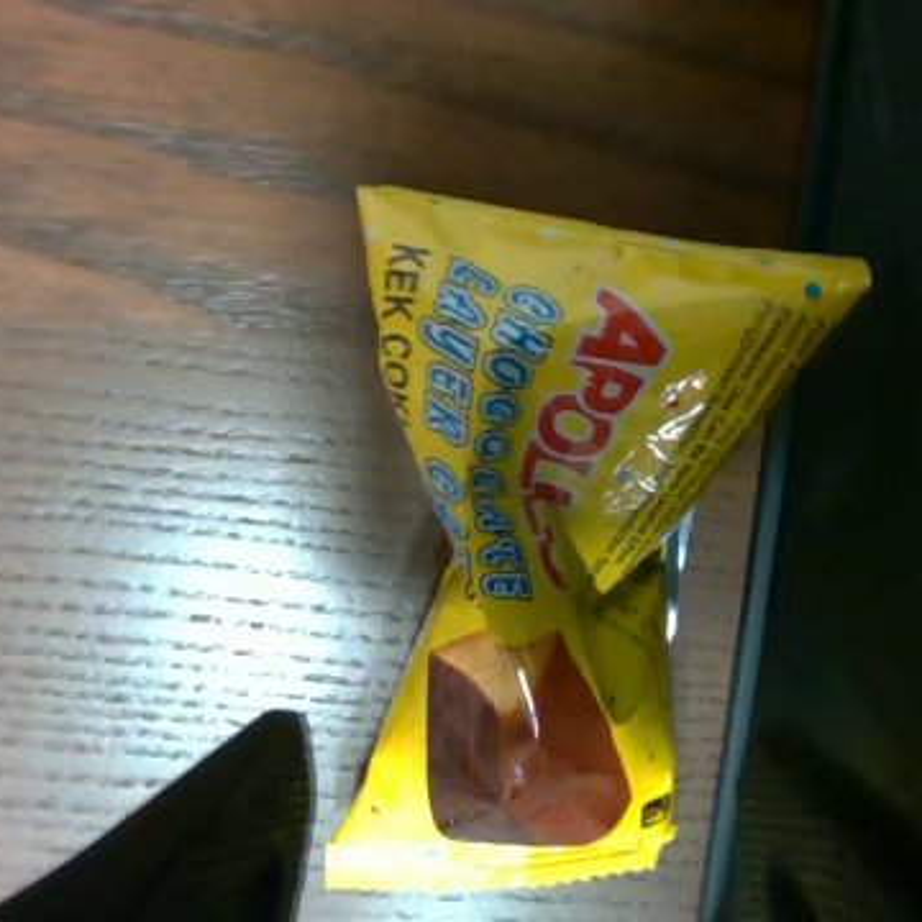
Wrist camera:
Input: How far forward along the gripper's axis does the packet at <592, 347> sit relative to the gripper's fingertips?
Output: 1.1 cm
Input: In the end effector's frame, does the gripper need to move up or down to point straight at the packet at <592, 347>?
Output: up
